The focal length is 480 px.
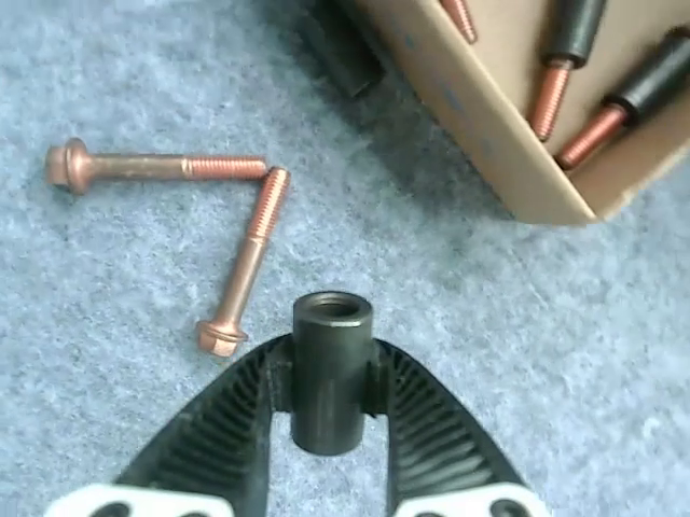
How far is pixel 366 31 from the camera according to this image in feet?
0.63

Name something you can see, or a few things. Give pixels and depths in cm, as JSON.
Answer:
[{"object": "grey carpet", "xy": [130, 357], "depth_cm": 19.1}, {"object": "spare sleeve", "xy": [343, 49], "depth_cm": 17.7}, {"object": "dark sleeve", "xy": [331, 372], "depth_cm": 10.4}, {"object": "cardboard box", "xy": [485, 141], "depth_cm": 17.4}]

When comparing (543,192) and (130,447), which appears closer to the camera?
(543,192)

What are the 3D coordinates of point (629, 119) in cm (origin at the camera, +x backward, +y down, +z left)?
(-19.4, -5.6, -10.8)

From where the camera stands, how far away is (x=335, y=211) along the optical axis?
0.20m

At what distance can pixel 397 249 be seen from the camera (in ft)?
0.66

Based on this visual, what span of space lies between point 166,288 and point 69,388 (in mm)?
53

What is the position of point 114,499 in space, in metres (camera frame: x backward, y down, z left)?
(-0.068, 0.034, 0.034)

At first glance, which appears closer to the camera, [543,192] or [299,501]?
[543,192]

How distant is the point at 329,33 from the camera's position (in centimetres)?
17.7

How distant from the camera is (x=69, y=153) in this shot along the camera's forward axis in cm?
17.2

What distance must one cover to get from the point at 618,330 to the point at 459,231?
0.273 feet

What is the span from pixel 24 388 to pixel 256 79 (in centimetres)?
14.9

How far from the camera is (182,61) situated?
18.6cm

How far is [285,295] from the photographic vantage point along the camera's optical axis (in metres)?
0.20

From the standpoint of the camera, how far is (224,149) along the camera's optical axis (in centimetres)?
19.0

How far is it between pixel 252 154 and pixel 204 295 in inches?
2.32

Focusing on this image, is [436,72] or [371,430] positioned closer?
[436,72]
